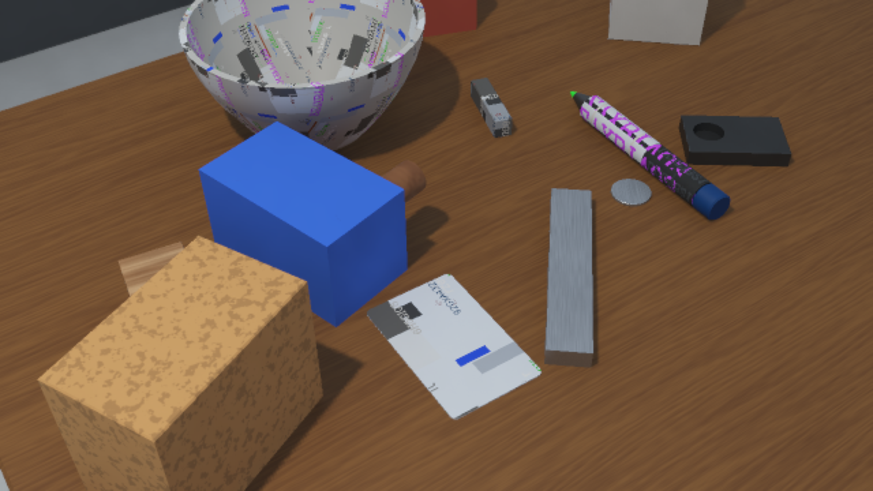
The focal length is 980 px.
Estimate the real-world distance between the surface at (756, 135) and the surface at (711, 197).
8.0 centimetres

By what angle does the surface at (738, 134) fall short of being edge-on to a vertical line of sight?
90 degrees

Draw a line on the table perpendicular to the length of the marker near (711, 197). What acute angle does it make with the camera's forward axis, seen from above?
59 degrees

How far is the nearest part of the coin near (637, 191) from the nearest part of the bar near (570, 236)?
1.6 centimetres

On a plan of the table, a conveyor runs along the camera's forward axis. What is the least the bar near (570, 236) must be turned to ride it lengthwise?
7 degrees

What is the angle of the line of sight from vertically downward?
47 degrees

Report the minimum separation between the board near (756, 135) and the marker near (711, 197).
1.2 centimetres

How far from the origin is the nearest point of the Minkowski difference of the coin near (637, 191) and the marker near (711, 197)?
0.8 centimetres

